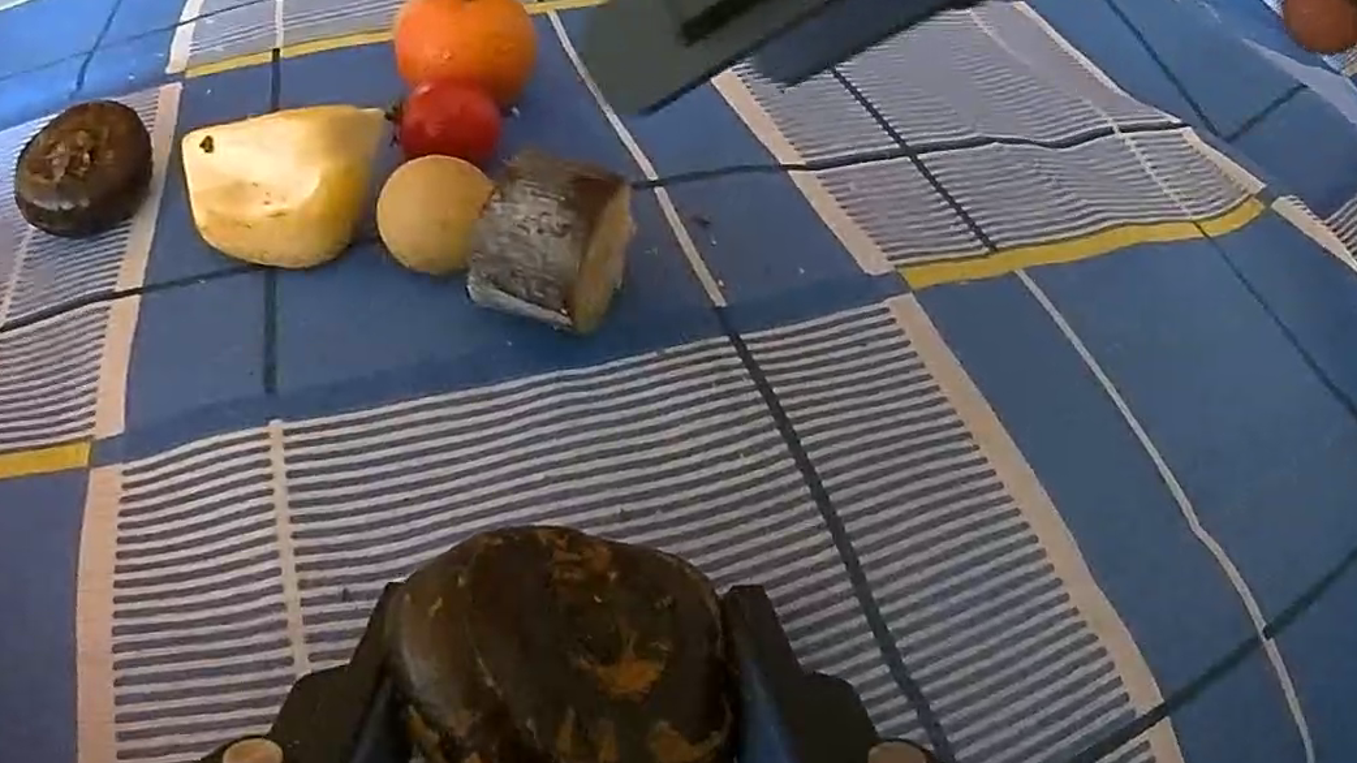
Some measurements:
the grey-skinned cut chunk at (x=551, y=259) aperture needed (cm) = 3
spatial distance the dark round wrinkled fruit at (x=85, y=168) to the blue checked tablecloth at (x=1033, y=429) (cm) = 23
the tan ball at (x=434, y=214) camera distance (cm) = 16
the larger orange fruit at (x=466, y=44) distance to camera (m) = 0.20
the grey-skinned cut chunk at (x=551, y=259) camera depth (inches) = 6
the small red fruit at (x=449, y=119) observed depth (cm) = 19
